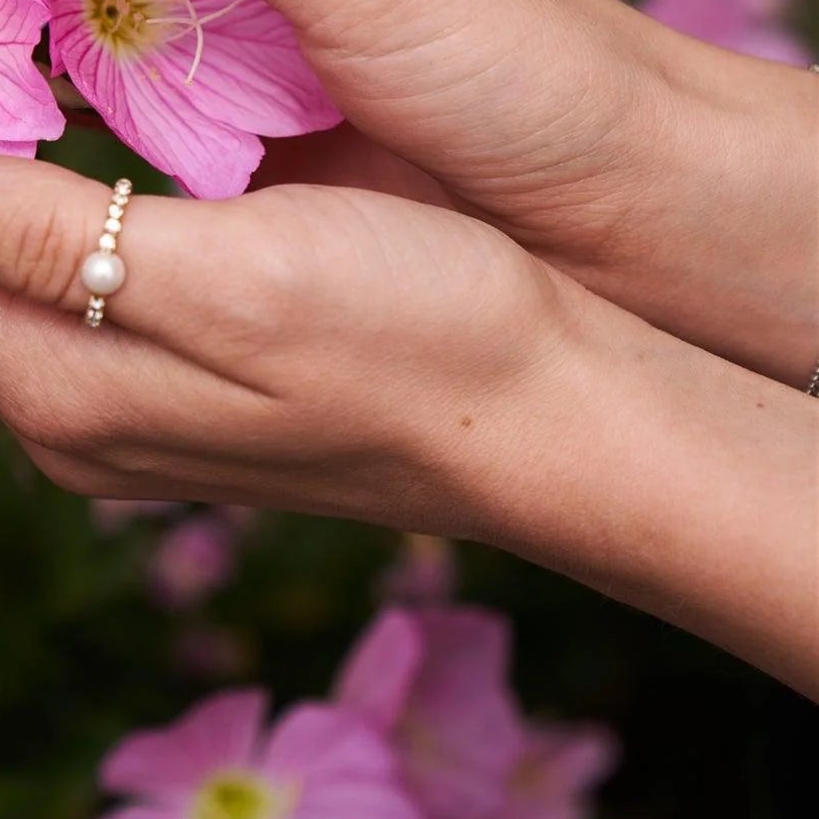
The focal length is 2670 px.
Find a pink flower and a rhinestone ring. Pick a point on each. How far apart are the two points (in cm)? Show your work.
Pink flower: pixel (174, 30), depth ~ 35.8 cm
Rhinestone ring: pixel (106, 257), depth ~ 31.8 cm
Gap in the image plane ~ 2.8 cm
Depth gap = 35.8 - 31.8 = 4.0 cm
Straight-line distance = sqrt(gap in the image plane**2 + depth gap**2) = sqrt(2.8**2 + 4.0**2) = 4.9 cm
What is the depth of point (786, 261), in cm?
38.5
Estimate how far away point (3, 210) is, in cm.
31.8
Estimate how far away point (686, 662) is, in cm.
48.8
